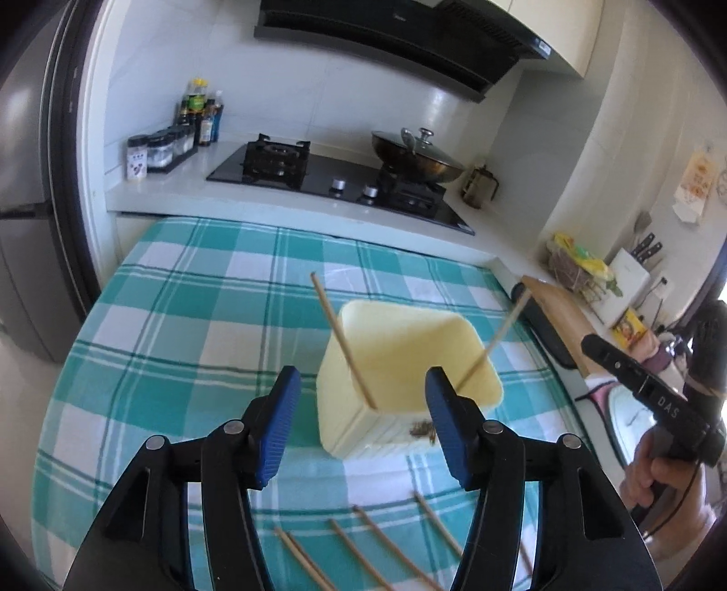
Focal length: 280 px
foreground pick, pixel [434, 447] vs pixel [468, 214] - pixel [434, 447]
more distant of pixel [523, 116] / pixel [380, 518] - pixel [523, 116]
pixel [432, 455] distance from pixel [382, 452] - 8.4 centimeters
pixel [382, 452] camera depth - 26.2 centimeters
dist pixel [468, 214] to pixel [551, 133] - 47.4 centimeters
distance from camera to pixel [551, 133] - 70.0 centimeters
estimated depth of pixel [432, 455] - 30.2 centimeters
